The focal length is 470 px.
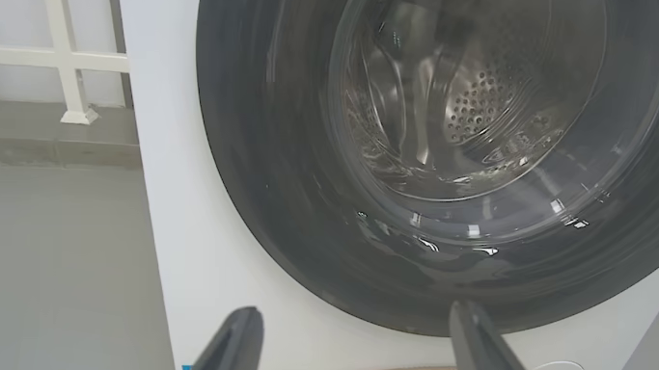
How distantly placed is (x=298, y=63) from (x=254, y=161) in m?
0.083

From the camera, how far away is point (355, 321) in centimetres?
52.0

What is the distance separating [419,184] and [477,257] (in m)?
0.096

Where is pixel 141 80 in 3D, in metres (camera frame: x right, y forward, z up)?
(-0.142, 0.382, 0.078)

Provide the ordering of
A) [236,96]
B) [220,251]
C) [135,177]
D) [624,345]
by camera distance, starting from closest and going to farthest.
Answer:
[236,96], [220,251], [624,345], [135,177]

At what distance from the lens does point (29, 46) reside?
114.0cm

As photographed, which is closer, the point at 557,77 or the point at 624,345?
the point at 557,77

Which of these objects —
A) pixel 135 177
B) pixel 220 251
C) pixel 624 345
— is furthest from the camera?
pixel 135 177

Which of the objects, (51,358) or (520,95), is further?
(51,358)

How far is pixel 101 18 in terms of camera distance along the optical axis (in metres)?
1.135

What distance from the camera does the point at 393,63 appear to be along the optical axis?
0.444 m

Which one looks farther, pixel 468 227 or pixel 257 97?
pixel 468 227

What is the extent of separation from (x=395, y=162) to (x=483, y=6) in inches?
6.41

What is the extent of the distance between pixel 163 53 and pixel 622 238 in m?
0.445

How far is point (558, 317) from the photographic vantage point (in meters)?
0.482

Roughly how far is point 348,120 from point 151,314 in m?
0.537

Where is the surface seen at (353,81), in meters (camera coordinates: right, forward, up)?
(0.021, 0.424, 0.089)

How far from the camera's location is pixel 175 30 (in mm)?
366

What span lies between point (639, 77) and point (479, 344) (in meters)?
0.443

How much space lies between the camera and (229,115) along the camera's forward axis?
0.369 meters

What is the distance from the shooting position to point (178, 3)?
0.358m

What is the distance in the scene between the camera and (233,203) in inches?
16.13

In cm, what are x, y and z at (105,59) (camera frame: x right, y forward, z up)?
(-51.5, 116.9, 28.7)
